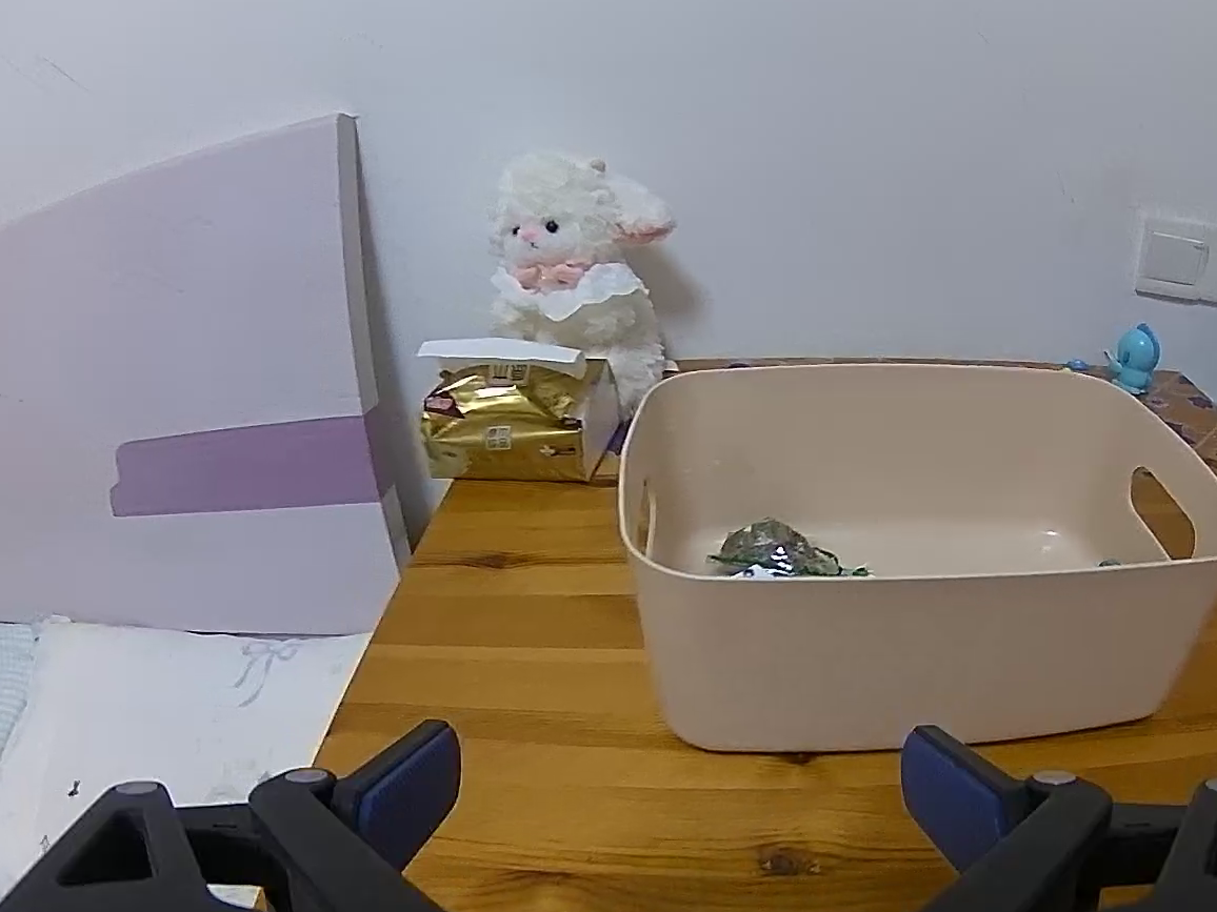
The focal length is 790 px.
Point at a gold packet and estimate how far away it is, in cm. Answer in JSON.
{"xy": [510, 411], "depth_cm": 57.5}
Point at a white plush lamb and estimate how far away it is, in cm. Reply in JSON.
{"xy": [567, 222], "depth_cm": 59.4}
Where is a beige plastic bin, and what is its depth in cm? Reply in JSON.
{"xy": [983, 488], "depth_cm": 48.4}
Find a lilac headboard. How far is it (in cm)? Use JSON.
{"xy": [112, 411], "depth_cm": 70.1}
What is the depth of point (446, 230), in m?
0.695
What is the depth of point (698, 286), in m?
0.730
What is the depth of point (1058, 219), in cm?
66.9
